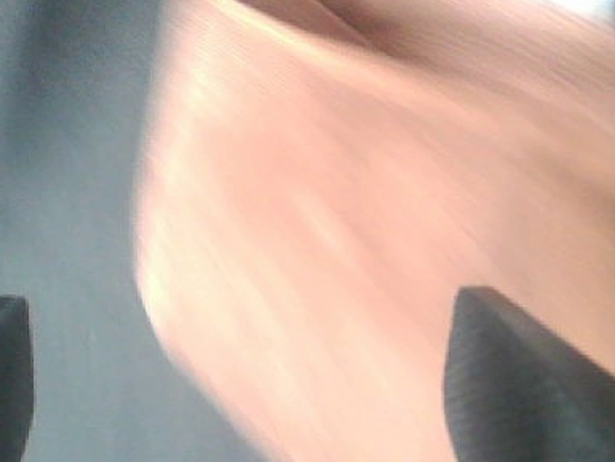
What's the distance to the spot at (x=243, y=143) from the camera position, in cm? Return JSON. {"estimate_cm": 26.1}
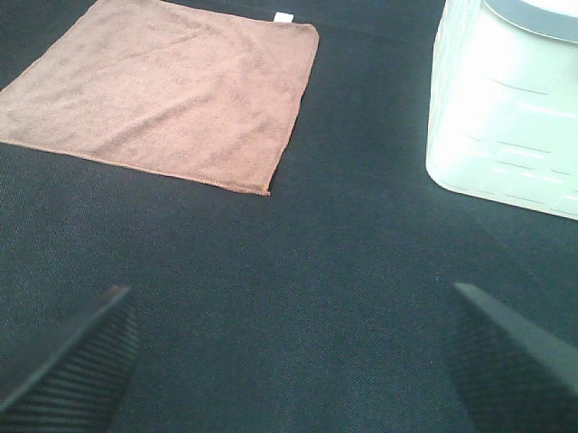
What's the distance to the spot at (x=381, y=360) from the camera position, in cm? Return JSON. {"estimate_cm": 36.0}
